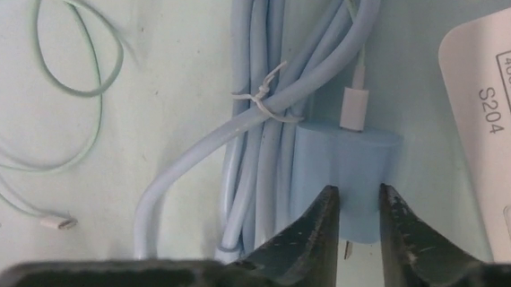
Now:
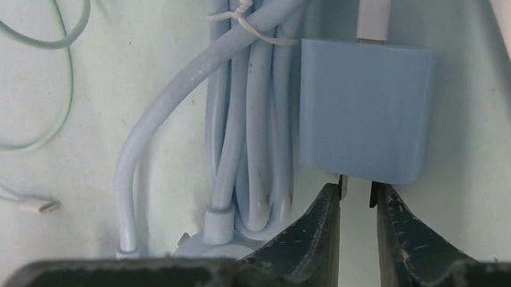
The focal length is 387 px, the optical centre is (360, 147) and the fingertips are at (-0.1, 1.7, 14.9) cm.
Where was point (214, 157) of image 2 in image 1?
[226, 205]
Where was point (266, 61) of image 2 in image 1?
[276, 135]
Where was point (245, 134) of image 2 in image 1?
[254, 191]
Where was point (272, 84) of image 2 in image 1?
[279, 154]
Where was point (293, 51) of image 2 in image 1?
[294, 131]
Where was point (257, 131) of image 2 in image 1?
[267, 188]
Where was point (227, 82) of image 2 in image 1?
[242, 146]
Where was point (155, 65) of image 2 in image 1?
[177, 113]
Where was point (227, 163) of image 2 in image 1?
[237, 212]
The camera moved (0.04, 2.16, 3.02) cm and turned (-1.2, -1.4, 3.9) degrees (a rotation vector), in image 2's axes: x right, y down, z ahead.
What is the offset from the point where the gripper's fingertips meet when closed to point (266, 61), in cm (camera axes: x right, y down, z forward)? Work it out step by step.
Same point in image 1: (276, 135)
Lens distortion: small
Corrected for the turn = (276, 135) rotated by (1.2, 1.4, -3.9) degrees = (285, 132)
Shift in y = 132 − 61 = 71 px
Pixels from centre = 132 − 147 = -15 px
Depth = (focal length × move down − pixels from centre × move ahead) / shift = (387 × 2.16 − (-15) × 3.02) / 71 = (835.92 − (-45.3)) / 71 = 881.22 / 71 = 12.4 cm
Right of the camera = (x − centre x) × depth / focal length = (266 − 360) × 12.4 / 387 = -3.0 cm
Down from the camera = (y − centre y) × depth / focal length = (61 − 147) × 12.4 / 387 = -2.8 cm
Offset = (right, down, depth) − fingertips = (-3.0, -2.8, 12.4) − (-0.1, 1.7, 14.9) = (-2.9, -4.5, -2.5) cm
Between the fingers? no
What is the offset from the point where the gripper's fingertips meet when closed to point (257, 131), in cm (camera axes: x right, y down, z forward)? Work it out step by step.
Same point in image 1: (267, 188)
Lens distortion: small
Corrected for the turn = (267, 188) rotated by (1.2, 1.4, -3.9) degrees = (280, 185)
Shift in y = 185 − 131 = 54 px
Pixels from centre = 185 − 147 = 38 px
Depth = (focal length × move down − pixels from centre × move ahead) / shift = (387 × 2.16 − 38 × 3.02) / 54 = (835.92 − 114.76) / 54 = 721.16 / 54 = 13.4 cm
Right of the camera = (x − centre x) × depth / focal length = (257 − 360) × 13.4 / 387 = -3.6 cm
Down from the camera = (y − centre y) × depth / focal length = (131 − 147) × 13.4 / 387 = -0.6 cm
Offset = (right, down, depth) − fingertips = (-3.6, -0.6, 13.4) − (-0.1, 1.7, 14.9) = (-3.5, -2.3, -1.5) cm
Between the fingers? no
